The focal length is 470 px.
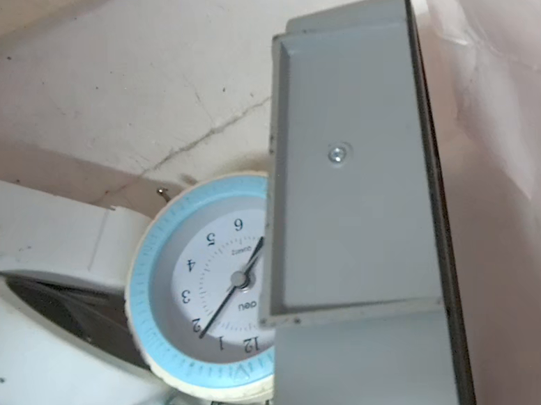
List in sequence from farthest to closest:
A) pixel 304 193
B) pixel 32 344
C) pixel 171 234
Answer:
pixel 171 234 > pixel 32 344 > pixel 304 193

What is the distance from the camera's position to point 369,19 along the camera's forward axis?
0.139 m

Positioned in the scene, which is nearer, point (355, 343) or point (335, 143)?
point (355, 343)

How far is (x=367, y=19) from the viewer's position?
0.140 metres

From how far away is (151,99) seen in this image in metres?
0.227

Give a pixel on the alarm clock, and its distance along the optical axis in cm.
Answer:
(208, 287), 19.1 cm

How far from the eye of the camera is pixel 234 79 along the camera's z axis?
225 mm

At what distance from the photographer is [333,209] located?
0.115 m

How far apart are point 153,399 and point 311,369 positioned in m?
0.097

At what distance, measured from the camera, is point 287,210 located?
120mm

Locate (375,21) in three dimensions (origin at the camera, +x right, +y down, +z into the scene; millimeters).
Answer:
(31, -49, 139)

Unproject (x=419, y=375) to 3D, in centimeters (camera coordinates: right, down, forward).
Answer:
(3.0, 3.3, 9.0)

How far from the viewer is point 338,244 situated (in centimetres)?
11.0

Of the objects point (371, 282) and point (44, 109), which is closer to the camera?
point (371, 282)

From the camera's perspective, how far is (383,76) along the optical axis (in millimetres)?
129

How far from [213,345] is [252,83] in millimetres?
108

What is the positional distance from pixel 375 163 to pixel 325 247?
24 millimetres

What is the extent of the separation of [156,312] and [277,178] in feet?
0.280
